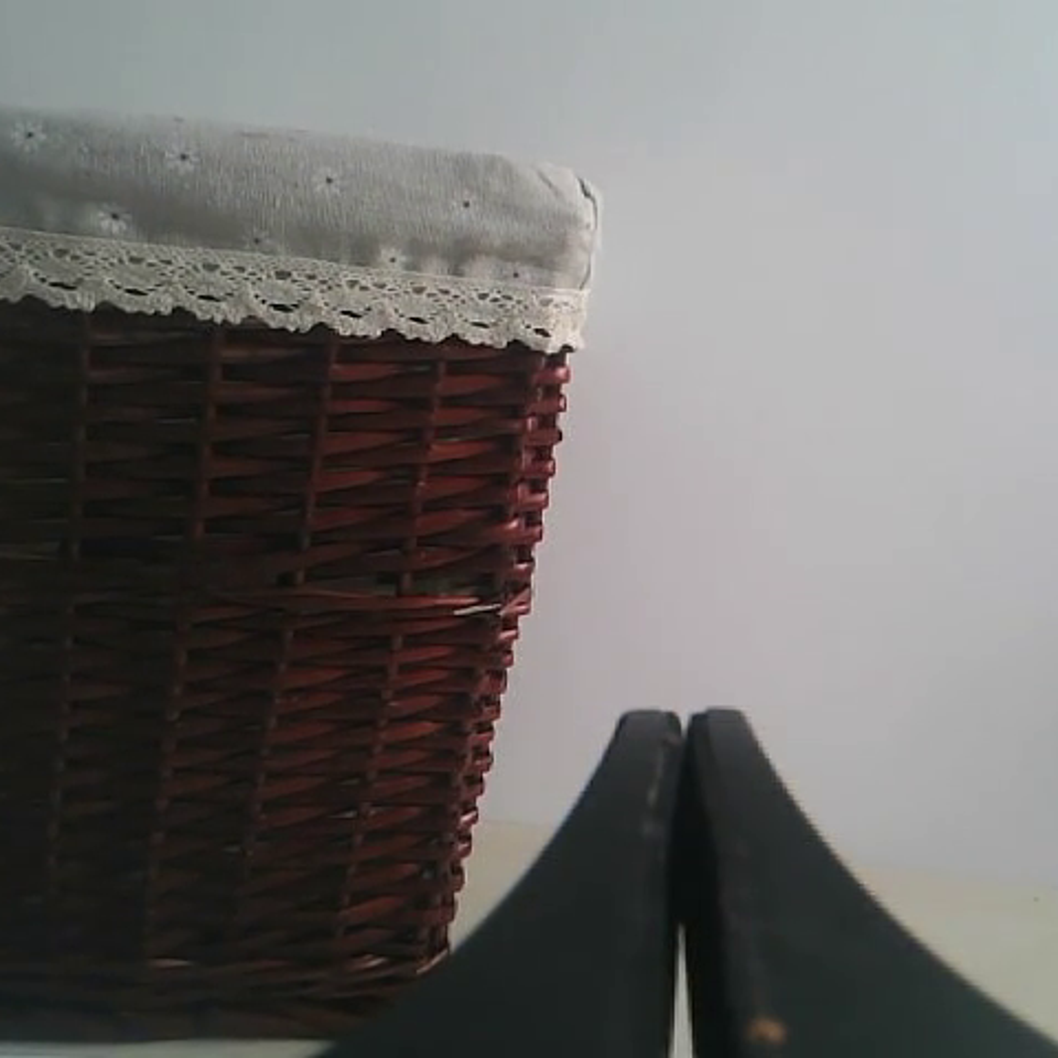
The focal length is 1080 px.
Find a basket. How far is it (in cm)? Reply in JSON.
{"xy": [256, 534], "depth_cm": 41.6}
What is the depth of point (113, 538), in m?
0.41
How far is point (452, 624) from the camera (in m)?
0.45
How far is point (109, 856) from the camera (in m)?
0.44
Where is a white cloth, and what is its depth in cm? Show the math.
Location: (139, 214)
Opposite edges: (271, 325), (290, 132)
Size in the image = √((290 − 271)² + (325 − 132)²) = 194 px
Real size ≈ 6.8 cm
Depth = focal length × real size / size in the image = 1080 × 6.8 / 194 = 37.9 cm
